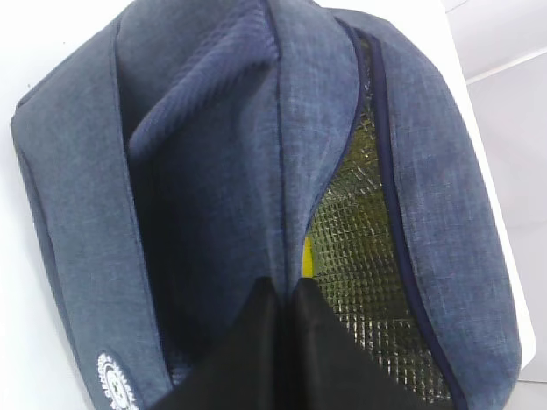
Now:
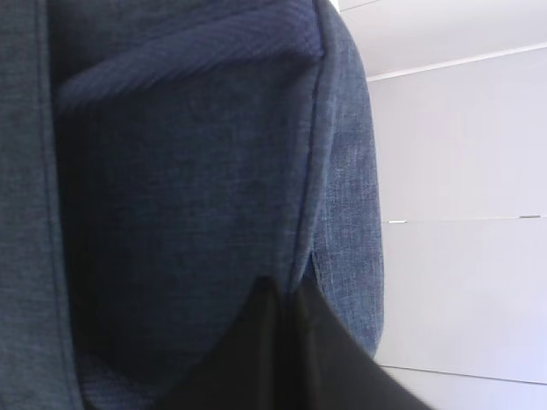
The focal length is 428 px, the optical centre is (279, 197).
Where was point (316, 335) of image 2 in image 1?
on the gripper
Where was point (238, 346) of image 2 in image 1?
on the gripper
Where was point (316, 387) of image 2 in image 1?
on the gripper
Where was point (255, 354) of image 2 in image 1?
on the gripper
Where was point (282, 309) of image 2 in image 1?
on the gripper
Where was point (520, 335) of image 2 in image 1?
out of view
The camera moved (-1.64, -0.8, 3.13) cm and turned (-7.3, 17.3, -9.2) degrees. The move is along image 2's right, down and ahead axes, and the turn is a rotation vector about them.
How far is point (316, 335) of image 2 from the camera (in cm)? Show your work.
Match in image 1: it moves with the camera, so can't triangulate
Depth ≈ 8.7 cm
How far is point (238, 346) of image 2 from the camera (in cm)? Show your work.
Match in image 1: it moves with the camera, so can't triangulate
Depth ≈ 8.2 cm
